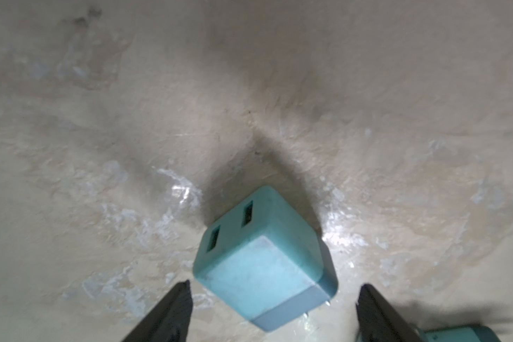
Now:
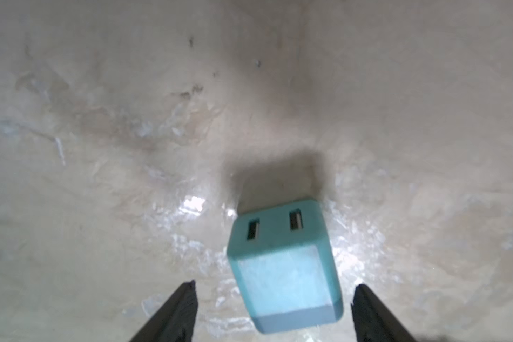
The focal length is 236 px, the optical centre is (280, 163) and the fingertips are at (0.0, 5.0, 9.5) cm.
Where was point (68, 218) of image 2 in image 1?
out of view
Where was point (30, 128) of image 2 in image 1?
out of view
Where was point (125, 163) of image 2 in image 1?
[25, 116]
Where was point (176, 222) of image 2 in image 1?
[102, 187]
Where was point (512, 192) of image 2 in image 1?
[480, 134]
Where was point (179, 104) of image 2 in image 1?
[76, 35]
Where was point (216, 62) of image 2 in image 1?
out of view
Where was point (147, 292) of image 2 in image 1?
[86, 271]
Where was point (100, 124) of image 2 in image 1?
out of view
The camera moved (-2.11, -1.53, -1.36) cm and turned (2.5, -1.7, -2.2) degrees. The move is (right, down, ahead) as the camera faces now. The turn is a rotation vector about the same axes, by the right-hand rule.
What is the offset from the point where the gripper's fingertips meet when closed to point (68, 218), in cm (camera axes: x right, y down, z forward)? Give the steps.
Same point in image 1: out of view, so can't triangulate
Depth ≈ 11.2 cm
Right of the camera ≈ -10.1 cm
Down from the camera ≈ 2.4 cm
Offset = (right, down, depth) - fingertips = (-10.1, 2.4, 11.2) - (0.0, 5.0, 9.5) = (-10.1, -2.6, 1.7) cm
Between the fingers? no
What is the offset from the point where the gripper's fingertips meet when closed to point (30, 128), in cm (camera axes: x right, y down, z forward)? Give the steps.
Same point in image 1: out of view, so can't triangulate
Depth ≈ 9.4 cm
Right of the camera = (x - centre x) · depth / focal length = (30 - 280) · 9.4 / 236 = -10.0 cm
Down from the camera = (y - centre y) · depth / focal length = (128 - 163) · 9.4 / 236 = -1.4 cm
Offset = (right, down, depth) - fingertips = (-10.0, -1.4, 9.4) - (0.0, 5.0, 9.5) = (-10.0, -6.4, -0.1) cm
Between the fingers? no
